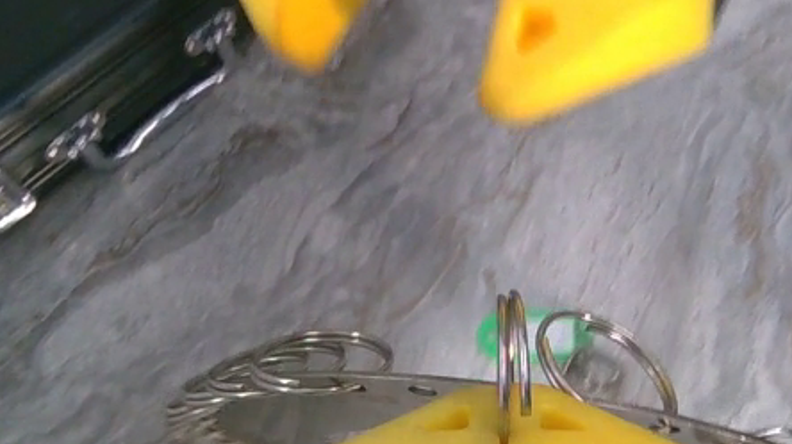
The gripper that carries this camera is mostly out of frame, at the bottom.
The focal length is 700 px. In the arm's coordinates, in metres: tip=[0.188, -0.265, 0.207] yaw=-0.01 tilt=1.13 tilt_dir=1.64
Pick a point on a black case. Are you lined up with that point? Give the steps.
Black case: pixel (72, 29)
Where the gripper would land if lowered vertically: below the image
Gap right in the image ≈ -0.258 m
Gap up in the image ≈ 0.265 m
Image right, in the arm's axes = (cos(yaw), sin(yaw)) = (cos(-0.01), sin(-0.01)) = (1.000, -0.010)
Image up, in the arm's axes = (-sin(yaw), cos(yaw)) = (0.010, 1.000)
Move = gap right × image right + gap up × image up = -0.258 × (1.000, -0.010) + 0.265 × (0.010, 1.000) = (-0.255, 0.268) m
Target = tip + move = (0.188, -0.265) + (-0.255, 0.268) = (-0.067, 0.003) m
Length of the move = √((-0.255)² + 0.268²) = 0.370 m
Lined up (within 0.02 m)? 0.370 ≥ 0.02, so no
